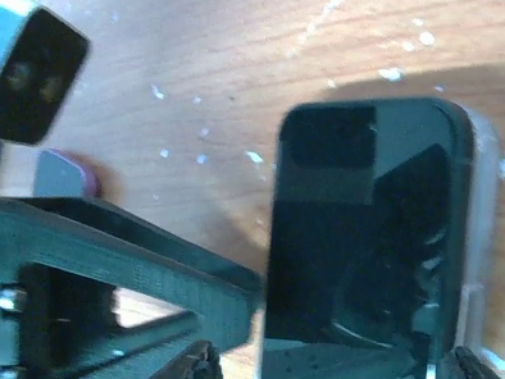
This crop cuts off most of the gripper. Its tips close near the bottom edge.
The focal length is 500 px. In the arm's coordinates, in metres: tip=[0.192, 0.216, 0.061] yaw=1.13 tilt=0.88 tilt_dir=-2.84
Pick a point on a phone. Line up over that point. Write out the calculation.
Phone: at (386, 186)
Spot straight below the gripper: (423, 339)
Gap right in the picture ≈ -0.008 m
Gap up in the picture ≈ 0.038 m
Picture right, in the arm's axes = (cos(yaw), sin(yaw)) = (cos(1.13), sin(1.13)) = (0.427, 0.904)
Picture up, in the arm's axes = (-sin(yaw), cos(yaw)) = (-0.904, 0.427)
Move = gap right * picture right + gap up * picture up = -0.008 * (0.427, 0.904) + 0.038 * (-0.904, 0.427) = (-0.038, 0.009) m
Target = tip + move = (0.192, 0.216) + (-0.038, 0.009) = (0.154, 0.225) m
Length of the move = sqrt((-0.038)^2 + 0.009^2) = 0.039 m
Lined up before the move (within 0.02 m)? 0.039 >= 0.02, so no
